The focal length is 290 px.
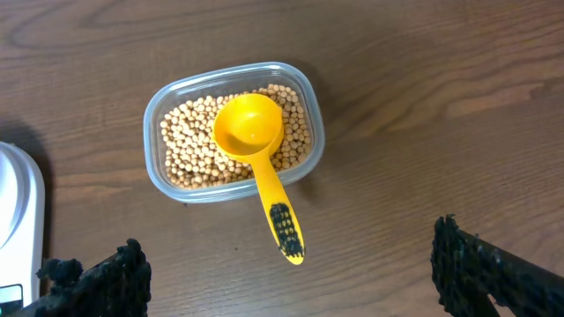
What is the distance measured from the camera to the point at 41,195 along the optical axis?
312 millimetres

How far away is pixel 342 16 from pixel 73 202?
40.3cm

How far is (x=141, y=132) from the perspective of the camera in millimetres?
342

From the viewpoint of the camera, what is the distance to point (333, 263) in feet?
0.964

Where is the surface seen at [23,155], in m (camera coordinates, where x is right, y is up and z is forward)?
(-0.288, 0.002, 0.318)

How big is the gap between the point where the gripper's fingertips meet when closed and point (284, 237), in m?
0.129

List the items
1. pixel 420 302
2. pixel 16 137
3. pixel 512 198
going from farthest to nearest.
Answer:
1. pixel 16 137
2. pixel 512 198
3. pixel 420 302

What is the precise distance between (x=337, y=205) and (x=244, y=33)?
9.83 inches

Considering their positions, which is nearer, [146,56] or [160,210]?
[160,210]

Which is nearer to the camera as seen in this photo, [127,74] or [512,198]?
[512,198]

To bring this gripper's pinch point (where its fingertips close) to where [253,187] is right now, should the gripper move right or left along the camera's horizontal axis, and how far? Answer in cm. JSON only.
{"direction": "left", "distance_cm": 2.2}

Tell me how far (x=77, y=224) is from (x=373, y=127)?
1.156 ft

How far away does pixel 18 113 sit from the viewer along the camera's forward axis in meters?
0.356

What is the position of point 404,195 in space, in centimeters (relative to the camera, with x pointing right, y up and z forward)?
(13.7, -4.2, 31.1)

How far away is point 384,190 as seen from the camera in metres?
0.313

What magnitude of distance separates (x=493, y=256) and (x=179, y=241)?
294 millimetres

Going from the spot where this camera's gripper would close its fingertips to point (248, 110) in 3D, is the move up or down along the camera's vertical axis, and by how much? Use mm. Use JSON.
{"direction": "up", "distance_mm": 80}

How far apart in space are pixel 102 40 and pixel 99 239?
0.261 metres

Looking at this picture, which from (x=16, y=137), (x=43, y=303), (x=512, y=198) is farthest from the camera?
(x=16, y=137)

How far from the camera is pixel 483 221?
30.0 centimetres

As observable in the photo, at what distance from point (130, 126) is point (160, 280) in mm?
182

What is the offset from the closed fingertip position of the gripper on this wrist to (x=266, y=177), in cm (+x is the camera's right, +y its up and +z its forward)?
(-1.0, 1.8, 14.1)

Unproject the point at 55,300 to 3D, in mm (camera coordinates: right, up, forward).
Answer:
(-50, -32, 64)

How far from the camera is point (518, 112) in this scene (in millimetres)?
335

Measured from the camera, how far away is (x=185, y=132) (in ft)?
0.924

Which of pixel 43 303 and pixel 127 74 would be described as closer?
pixel 43 303

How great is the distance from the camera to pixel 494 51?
359 mm
